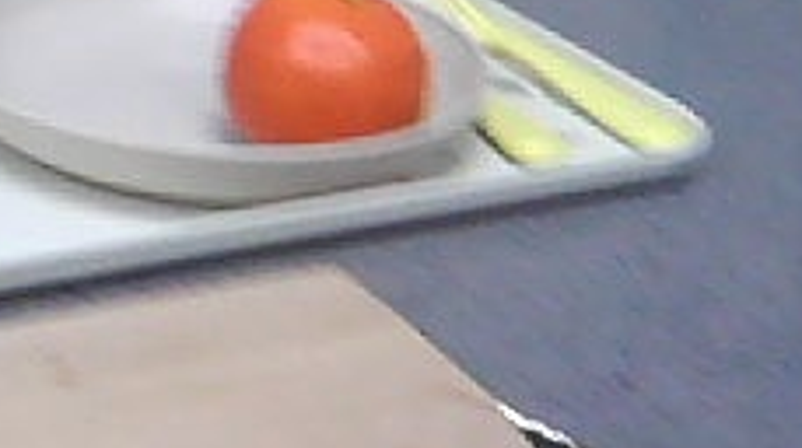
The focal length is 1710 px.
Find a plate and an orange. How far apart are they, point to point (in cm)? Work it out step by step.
Plate: at (92, 57), depth: about 66.2 cm
Orange: at (323, 57), depth: about 54.6 cm
Gap across the image: about 9.1 cm
Depth gap = 66.2 - 54.6 = 11.6 cm
Straight-line distance = sqrt(gap across the image^2 + depth gap^2) = sqrt(9.1^2 + 11.6^2) = 14.7 cm
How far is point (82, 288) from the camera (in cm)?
49.8
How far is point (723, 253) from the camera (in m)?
0.561
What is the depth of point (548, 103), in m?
0.660
